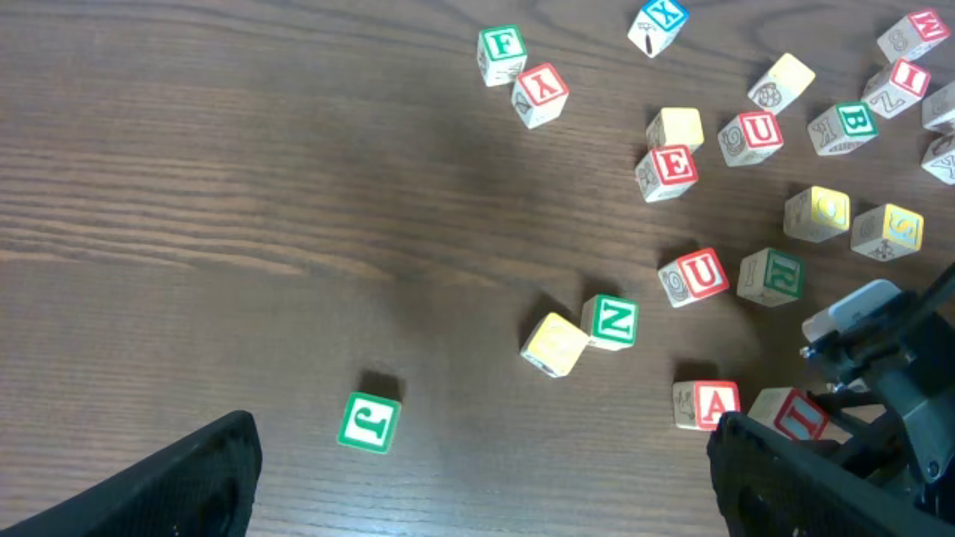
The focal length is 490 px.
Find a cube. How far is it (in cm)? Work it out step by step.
Position in the image: (751, 136)
Edge pixels: (742, 113), (758, 161)
Apparent size = sqrt((758 - 742)^2 + (161 - 113)^2) = 51 px
Physical size: about 3.9 cm
Distance = focal length * physical size / apparent size = 490 * 3.9 / 51 = 37.5 cm
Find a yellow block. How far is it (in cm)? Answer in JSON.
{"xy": [830, 202], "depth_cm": 35.5}
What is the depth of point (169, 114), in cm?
35.8
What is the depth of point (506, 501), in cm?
30.8
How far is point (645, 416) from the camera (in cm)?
33.1
